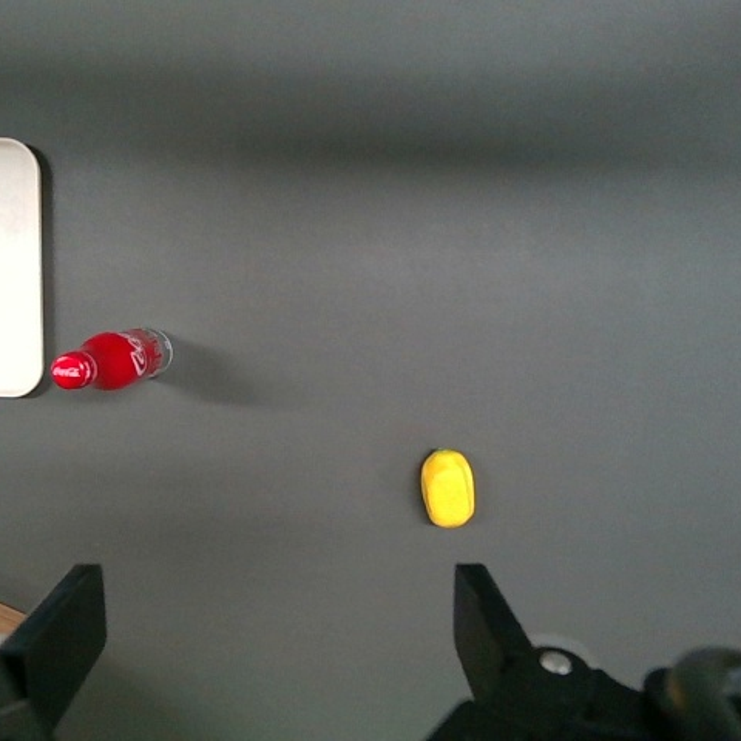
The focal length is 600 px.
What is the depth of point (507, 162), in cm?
59.1
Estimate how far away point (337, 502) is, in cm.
63.5
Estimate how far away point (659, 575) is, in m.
0.632
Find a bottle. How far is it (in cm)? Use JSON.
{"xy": [111, 362], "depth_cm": 48.8}
